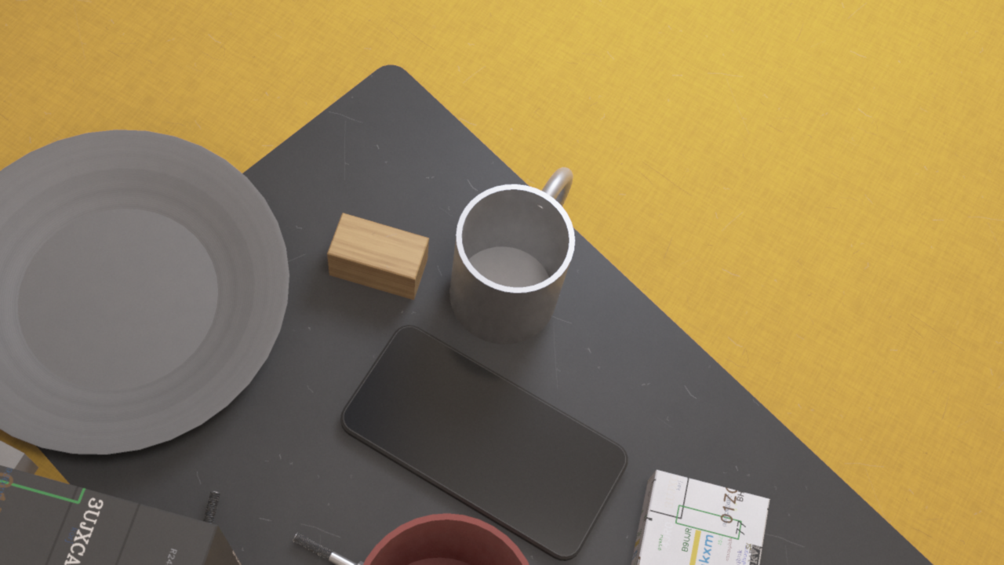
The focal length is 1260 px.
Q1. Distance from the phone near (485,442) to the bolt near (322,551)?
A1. ~0.112 m

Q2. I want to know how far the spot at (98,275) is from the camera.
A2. ~0.764 m

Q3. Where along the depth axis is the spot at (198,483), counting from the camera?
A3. ~0.724 m

